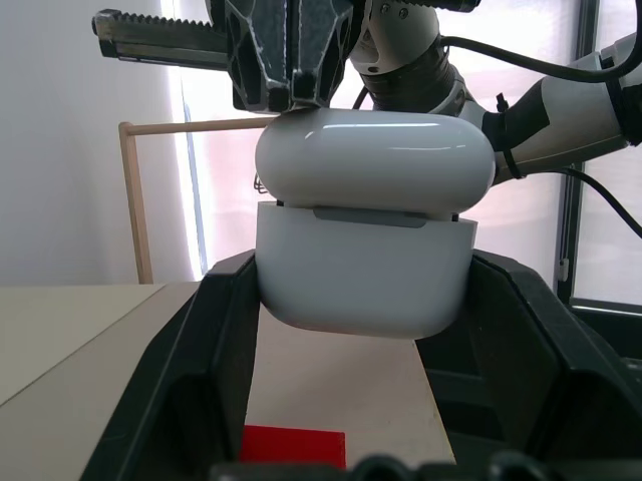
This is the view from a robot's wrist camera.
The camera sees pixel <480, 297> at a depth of 8.6 cm.
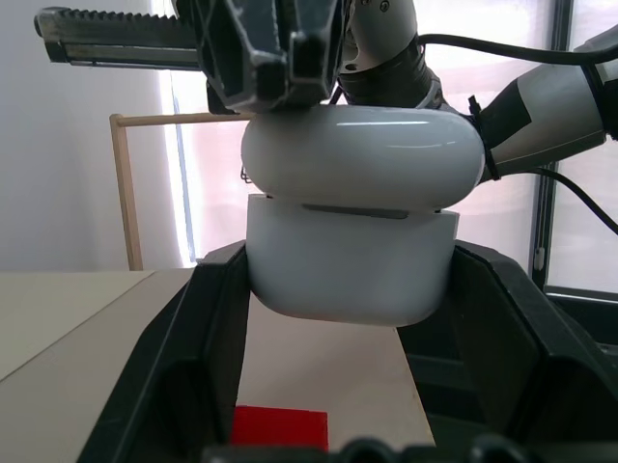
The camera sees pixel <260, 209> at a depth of 8.7 cm.
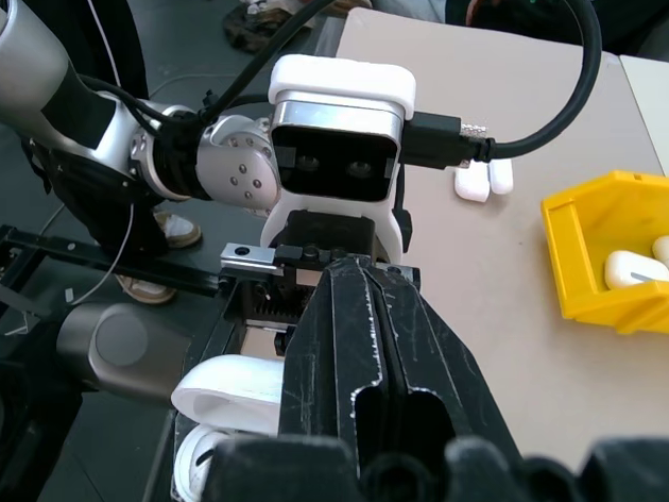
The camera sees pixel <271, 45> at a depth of 19.1 cm.
